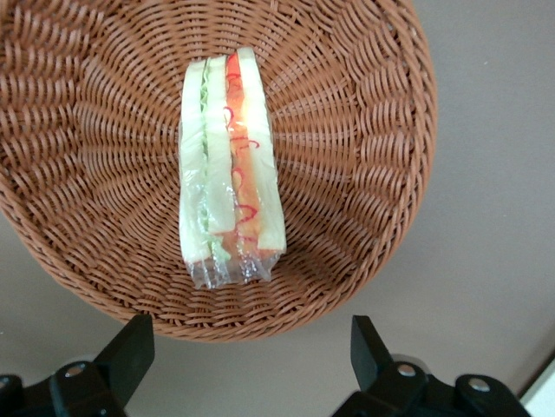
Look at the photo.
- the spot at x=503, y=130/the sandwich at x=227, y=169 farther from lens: The spot at x=503, y=130
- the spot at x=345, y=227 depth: 25.8cm
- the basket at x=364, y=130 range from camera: 24.8cm
